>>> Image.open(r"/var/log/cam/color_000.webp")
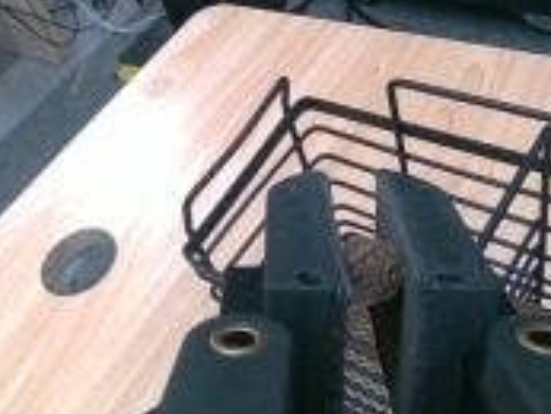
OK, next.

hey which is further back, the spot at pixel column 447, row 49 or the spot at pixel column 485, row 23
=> The spot at pixel column 485, row 23 lies farther out.
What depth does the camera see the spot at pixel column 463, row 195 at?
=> I'd estimate 15.1 inches.
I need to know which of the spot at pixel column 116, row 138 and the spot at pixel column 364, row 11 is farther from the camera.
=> The more distant is the spot at pixel column 364, row 11.
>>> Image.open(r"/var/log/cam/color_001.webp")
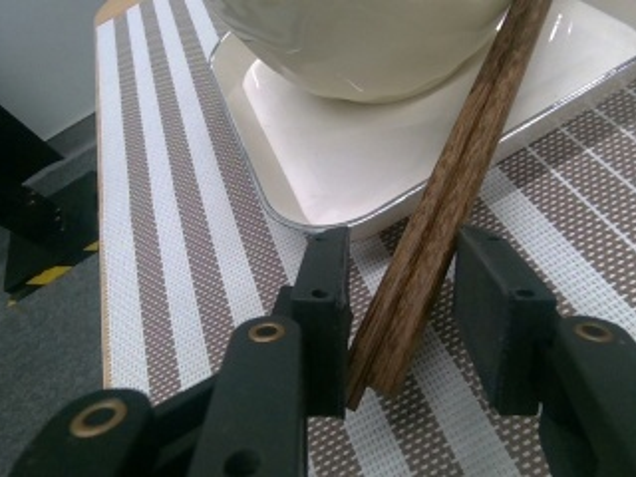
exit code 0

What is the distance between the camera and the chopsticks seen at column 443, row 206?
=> 3.9 inches, roughly.
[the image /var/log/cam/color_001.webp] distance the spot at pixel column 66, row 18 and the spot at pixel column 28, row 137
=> approx 13.3 inches
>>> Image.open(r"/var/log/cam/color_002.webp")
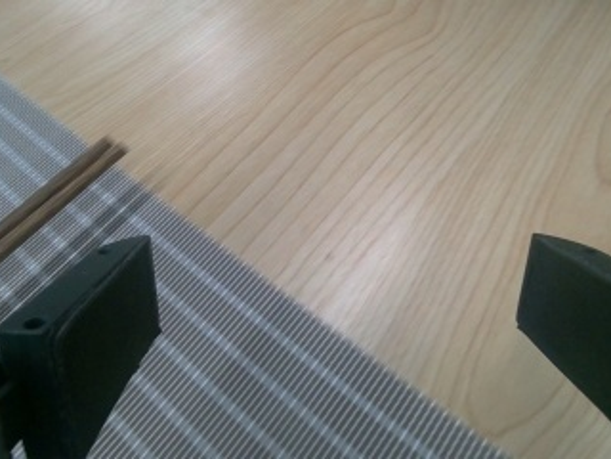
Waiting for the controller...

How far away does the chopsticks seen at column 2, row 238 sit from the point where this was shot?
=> Roughly 6.4 inches from the viewpoint.
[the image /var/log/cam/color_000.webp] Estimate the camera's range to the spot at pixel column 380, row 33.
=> Roughly 19.3 inches from the viewpoint.
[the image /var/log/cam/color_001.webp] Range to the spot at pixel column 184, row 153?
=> Maybe 8.3 inches.
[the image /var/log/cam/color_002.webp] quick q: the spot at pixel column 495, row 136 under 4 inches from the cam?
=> Nope.
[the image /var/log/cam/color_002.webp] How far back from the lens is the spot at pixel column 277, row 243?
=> Depth: 6.0 inches.
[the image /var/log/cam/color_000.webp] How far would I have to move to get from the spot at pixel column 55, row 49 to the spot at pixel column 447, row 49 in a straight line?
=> Approximately 54.7 inches.
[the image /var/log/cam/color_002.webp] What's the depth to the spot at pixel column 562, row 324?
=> It's 3.3 inches away.
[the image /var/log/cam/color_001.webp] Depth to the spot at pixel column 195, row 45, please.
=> Its depth is about 10.6 inches.
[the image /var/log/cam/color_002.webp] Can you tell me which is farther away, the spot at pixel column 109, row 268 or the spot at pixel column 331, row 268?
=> I think the spot at pixel column 331, row 268.
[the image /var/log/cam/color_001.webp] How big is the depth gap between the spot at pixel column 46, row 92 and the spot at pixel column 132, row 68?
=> Looks like 41.0 inches.
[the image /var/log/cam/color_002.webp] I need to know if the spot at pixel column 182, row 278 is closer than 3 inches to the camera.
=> Nope.
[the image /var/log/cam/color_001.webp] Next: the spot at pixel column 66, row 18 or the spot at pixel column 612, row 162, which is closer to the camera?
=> The spot at pixel column 612, row 162 is nearer the lens.
